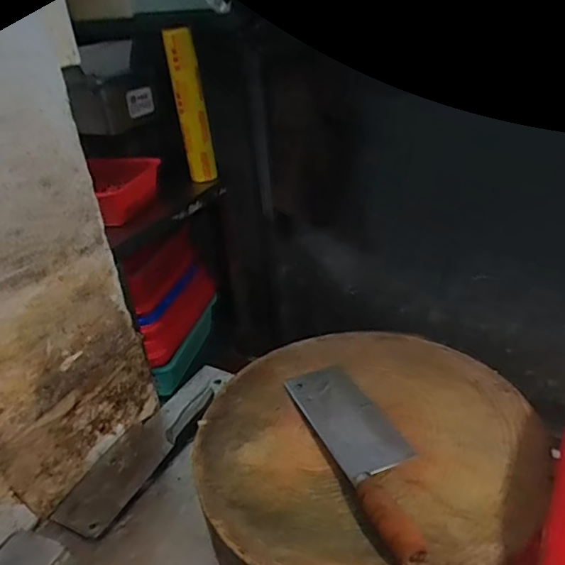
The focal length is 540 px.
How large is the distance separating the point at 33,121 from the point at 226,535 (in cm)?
53.0

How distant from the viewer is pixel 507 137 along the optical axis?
1.474 m

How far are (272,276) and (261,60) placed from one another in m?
0.808

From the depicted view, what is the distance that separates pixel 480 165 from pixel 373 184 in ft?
1.047

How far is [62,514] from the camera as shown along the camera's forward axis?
741 mm

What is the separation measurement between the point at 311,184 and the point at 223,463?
1.263 metres

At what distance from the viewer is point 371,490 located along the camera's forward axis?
0.570m

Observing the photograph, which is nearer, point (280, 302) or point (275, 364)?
point (275, 364)

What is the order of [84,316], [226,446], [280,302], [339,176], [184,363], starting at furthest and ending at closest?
[280,302] > [184,363] > [339,176] > [84,316] > [226,446]

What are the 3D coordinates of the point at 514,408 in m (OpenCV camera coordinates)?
(0.291, 0.158, 0.681)

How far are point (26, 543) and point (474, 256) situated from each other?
1405mm

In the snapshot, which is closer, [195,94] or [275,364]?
[275,364]

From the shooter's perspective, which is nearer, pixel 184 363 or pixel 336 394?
pixel 336 394

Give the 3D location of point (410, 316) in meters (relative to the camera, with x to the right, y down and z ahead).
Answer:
(0.436, 0.117, 1.846)

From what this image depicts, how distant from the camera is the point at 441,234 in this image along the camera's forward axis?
66.50 inches

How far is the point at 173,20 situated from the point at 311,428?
1398 millimetres

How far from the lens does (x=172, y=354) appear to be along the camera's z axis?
1867 millimetres

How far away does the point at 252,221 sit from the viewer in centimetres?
213.0

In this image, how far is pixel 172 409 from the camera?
931mm

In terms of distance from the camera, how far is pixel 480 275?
1.670m

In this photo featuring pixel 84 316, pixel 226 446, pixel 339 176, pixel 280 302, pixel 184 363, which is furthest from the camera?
pixel 280 302

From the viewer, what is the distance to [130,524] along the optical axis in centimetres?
72.9

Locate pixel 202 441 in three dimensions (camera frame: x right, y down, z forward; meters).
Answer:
(-0.101, 0.201, 0.686)
